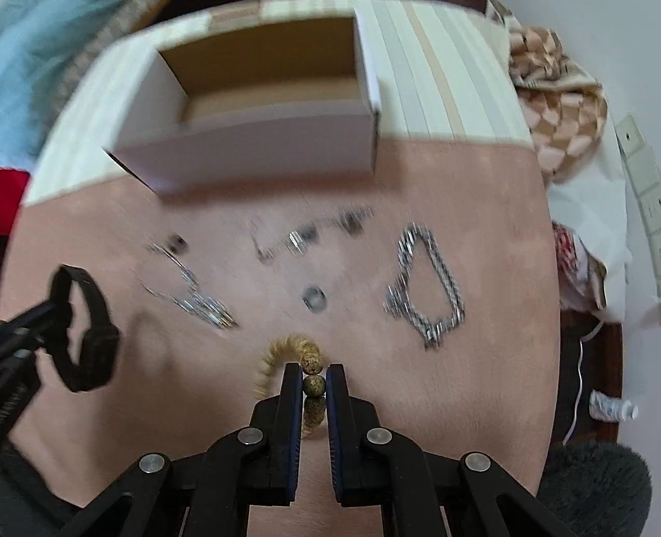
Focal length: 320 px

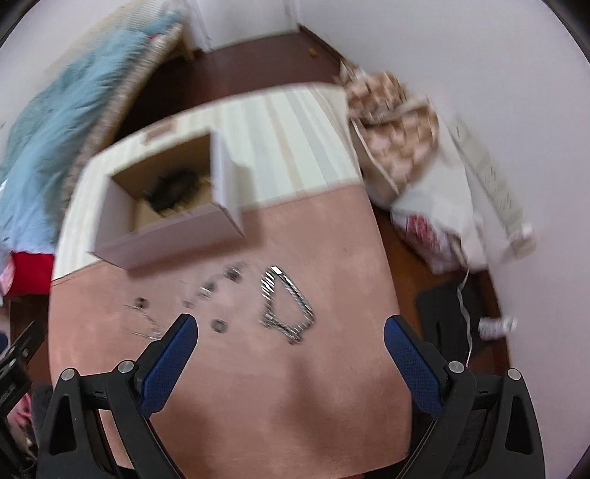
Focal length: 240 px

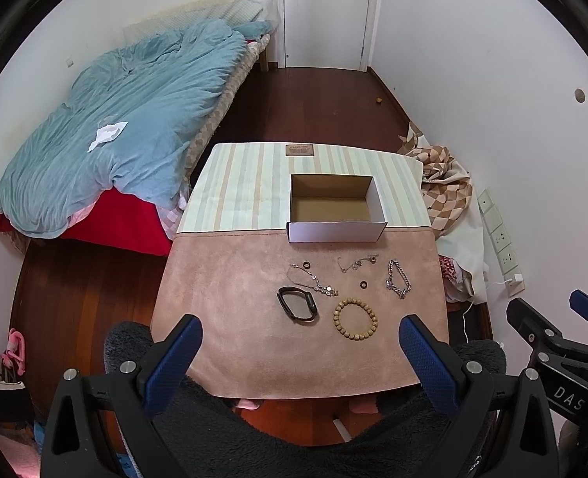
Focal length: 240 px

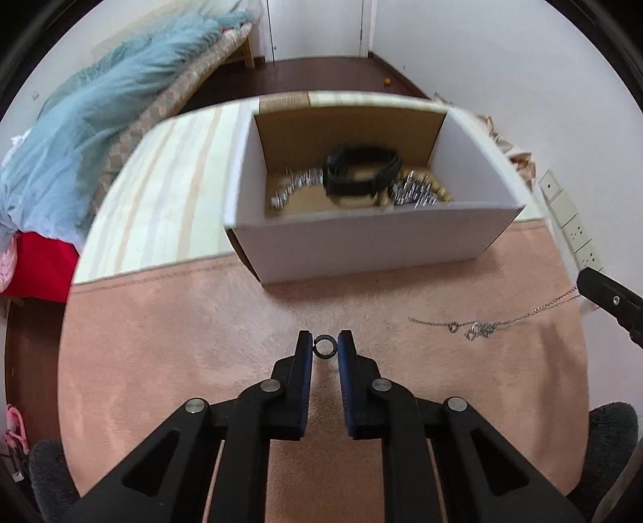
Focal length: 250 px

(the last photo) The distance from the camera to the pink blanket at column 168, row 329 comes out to 15.8cm.
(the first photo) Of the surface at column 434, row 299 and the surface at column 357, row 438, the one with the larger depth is the surface at column 434, row 299.
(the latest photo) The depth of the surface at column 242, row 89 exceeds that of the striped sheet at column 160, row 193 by 104.6cm.
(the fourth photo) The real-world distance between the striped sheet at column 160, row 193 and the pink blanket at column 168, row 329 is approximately 15.9cm.
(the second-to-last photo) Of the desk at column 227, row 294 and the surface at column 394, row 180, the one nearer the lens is the desk at column 227, row 294.
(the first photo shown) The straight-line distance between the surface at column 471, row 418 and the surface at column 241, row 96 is 31.9cm.
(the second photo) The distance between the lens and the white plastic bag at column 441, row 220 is 50.4cm.
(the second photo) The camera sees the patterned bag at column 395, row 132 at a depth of 63.3cm.
